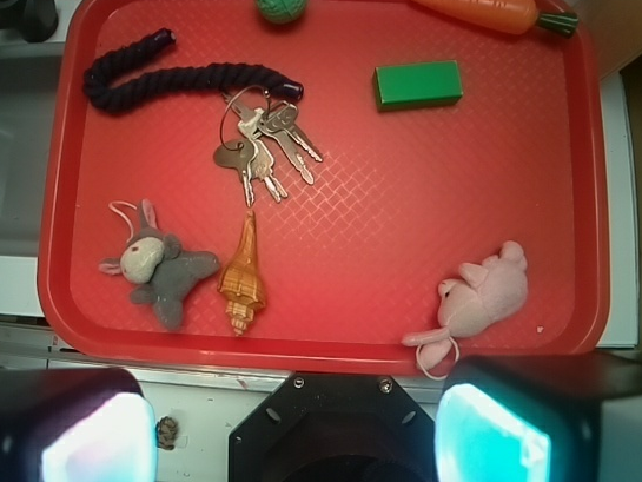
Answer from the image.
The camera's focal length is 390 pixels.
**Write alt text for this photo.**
A red tray holds soft toys, keys, a shell, a rope and other small items.

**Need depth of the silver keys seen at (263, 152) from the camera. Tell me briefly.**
The silver keys seen at (263, 152) has a depth from the camera of 28.4 cm.

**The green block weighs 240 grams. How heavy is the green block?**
240 grams

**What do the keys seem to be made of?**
They seem to be made of metal.

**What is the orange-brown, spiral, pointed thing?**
A seashell

